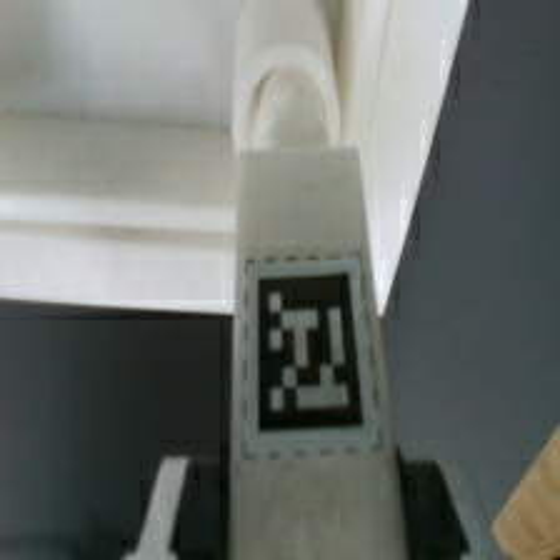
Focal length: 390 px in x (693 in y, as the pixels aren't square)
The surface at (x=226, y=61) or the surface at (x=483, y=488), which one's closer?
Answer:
The surface at (x=226, y=61).
